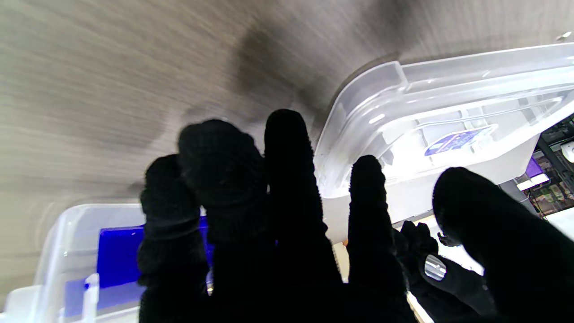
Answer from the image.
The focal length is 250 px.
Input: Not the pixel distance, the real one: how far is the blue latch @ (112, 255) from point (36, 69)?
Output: 94 mm.
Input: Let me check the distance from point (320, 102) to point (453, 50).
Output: 64 mm.
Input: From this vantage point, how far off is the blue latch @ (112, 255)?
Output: 122 mm.
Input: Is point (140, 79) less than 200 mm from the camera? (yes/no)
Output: Yes.
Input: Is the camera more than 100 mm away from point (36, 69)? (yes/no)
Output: No.
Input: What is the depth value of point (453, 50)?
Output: 109 mm.
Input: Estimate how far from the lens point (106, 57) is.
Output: 69 mm.
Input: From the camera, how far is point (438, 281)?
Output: 177 mm.
